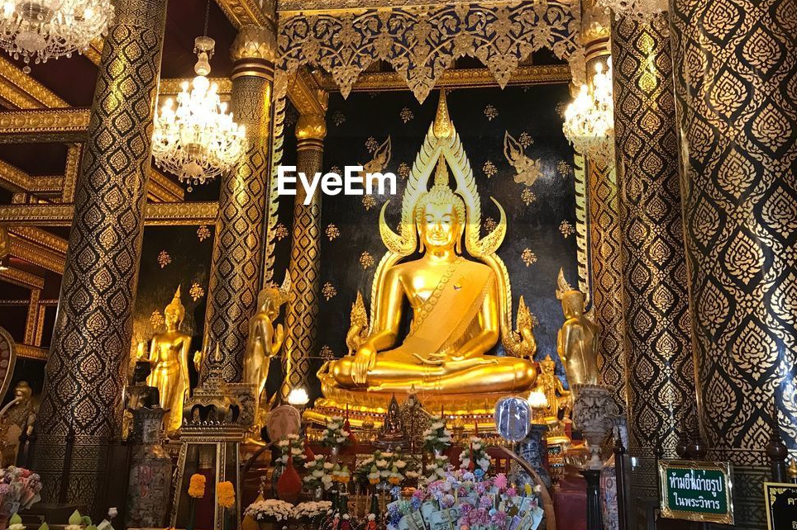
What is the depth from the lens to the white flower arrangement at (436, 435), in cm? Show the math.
Edges: (436, 417), (436, 454)
Actual size across the view ≈ 26.1 cm
Apparent size = 454 - 417 = 37 px
Focal length ≈ 820 px
Depth = focal length * actual size / apparent size = 820 * 26.1 / 37 = 578.4 cm
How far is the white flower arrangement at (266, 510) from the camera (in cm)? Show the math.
Edges: (245, 509), (294, 512)
Actual size across the view ≈ 25.3 cm
Apparent size = sqrt((294 - 245)^2 + (512 - 509)^2) = 49 px
Depth = focal length * actual size / apparent size = 820 * 25.3 / 49 = 423.4 cm
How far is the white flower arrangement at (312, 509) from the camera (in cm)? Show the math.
Edges: (293, 512), (331, 508)
Actual size across the view ≈ 20.2 cm
Apparent size = sqrt((331 - 293)^2 + (512 - 508)^2) = 38 px
Depth = focal length * actual size / apparent size = 820 * 20.2 / 38 = 435.9 cm
